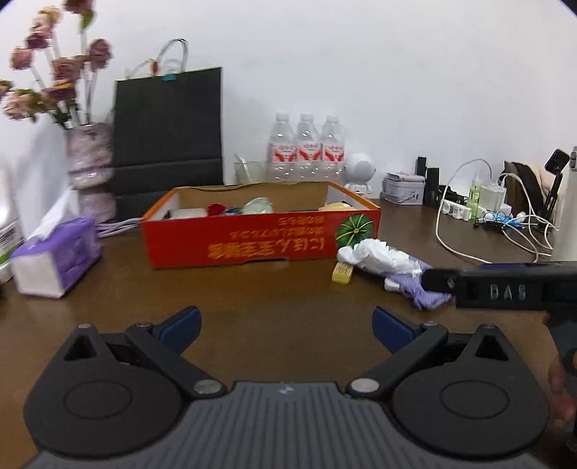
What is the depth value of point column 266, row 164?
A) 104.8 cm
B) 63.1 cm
B
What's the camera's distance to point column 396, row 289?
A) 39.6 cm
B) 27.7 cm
B
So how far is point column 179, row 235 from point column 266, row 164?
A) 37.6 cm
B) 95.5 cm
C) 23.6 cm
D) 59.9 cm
A
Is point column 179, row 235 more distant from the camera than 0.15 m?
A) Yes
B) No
A
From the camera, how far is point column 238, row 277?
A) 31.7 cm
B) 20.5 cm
A
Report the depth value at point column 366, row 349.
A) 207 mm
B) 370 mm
A
